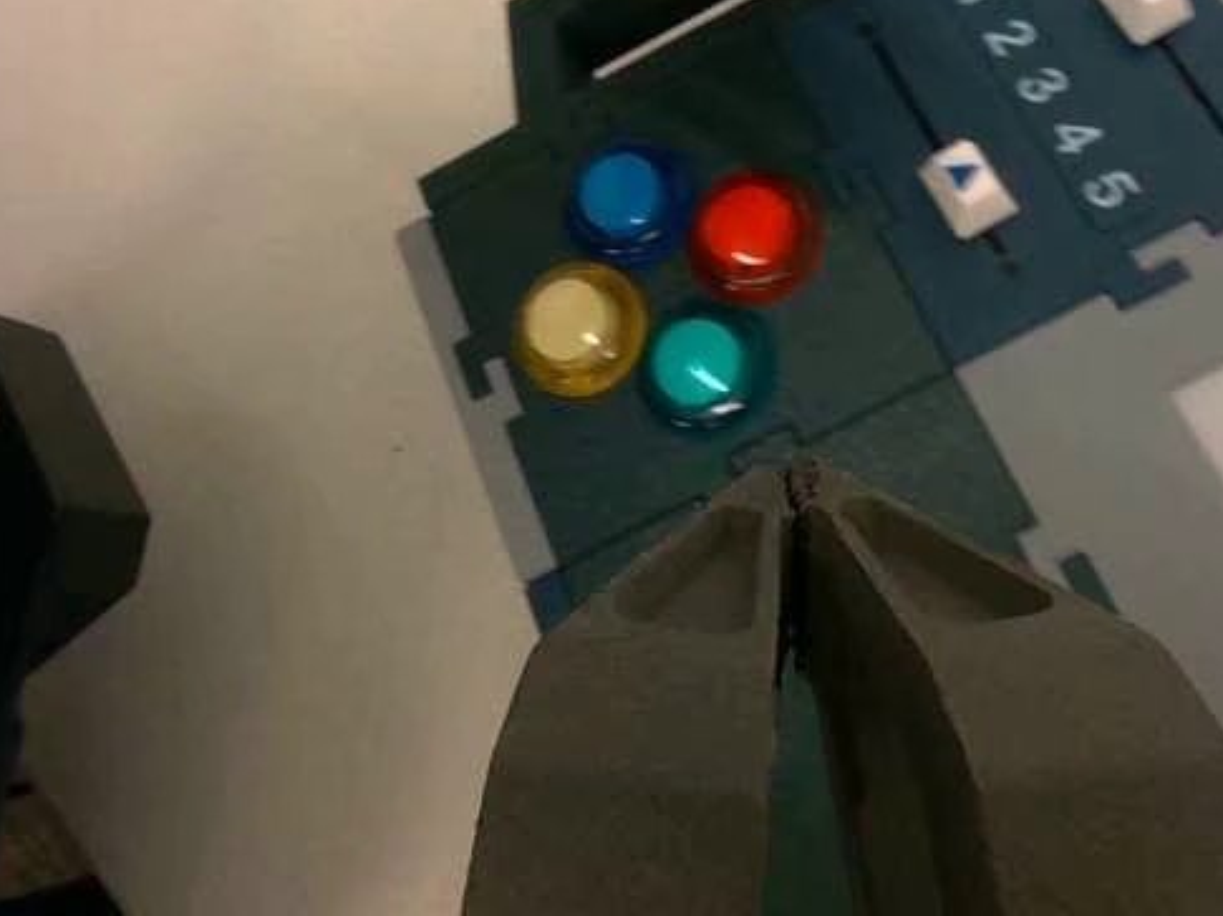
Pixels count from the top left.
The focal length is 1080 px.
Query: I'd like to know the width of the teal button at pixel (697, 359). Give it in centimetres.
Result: 2.2 cm
